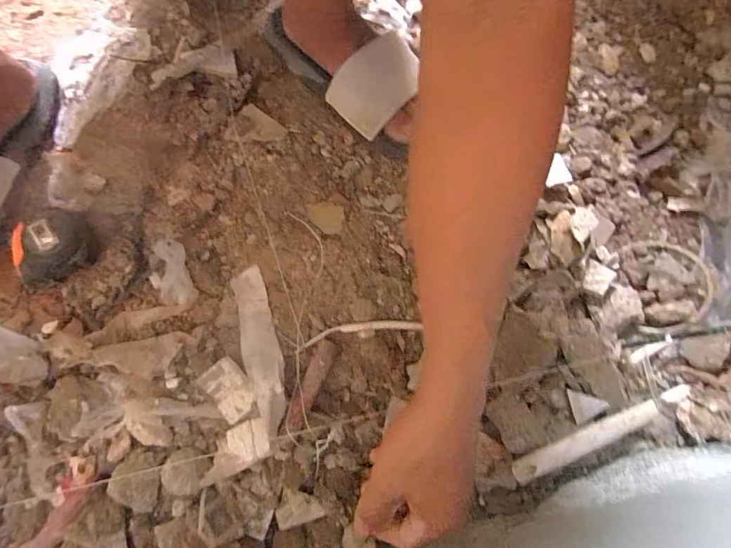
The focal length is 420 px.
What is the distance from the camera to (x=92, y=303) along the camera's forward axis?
423 millimetres

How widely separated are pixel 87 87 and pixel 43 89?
0.047 m

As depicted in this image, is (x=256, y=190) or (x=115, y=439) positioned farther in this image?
(x=256, y=190)

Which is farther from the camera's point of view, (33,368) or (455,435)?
(33,368)

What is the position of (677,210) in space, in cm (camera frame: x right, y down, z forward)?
(32.4, -6.6, 45.3)

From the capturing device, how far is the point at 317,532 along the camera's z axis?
1.228 feet

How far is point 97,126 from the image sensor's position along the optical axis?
460 millimetres

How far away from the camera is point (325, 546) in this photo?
0.369 m

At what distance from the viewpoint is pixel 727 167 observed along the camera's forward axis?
436 mm

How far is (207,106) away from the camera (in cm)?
48.9

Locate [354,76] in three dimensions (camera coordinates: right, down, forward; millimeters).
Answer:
(-13, -213, 453)

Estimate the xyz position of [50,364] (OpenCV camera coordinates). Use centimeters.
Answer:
(-31.1, 8.9, 39.9)

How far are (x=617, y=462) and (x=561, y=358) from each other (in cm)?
10.5

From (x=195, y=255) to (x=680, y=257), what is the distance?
0.499m

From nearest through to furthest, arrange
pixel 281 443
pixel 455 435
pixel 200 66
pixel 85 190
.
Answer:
1. pixel 455 435
2. pixel 281 443
3. pixel 85 190
4. pixel 200 66

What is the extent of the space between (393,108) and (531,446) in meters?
0.355

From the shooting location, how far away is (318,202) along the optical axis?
459 mm

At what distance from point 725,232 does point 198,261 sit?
21.20 inches

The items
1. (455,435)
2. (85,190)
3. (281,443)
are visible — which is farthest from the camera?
(85,190)

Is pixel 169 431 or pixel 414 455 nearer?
pixel 414 455

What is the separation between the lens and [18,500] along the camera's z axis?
1.236ft

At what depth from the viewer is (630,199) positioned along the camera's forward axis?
0.461 m

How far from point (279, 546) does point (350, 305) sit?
0.228 meters
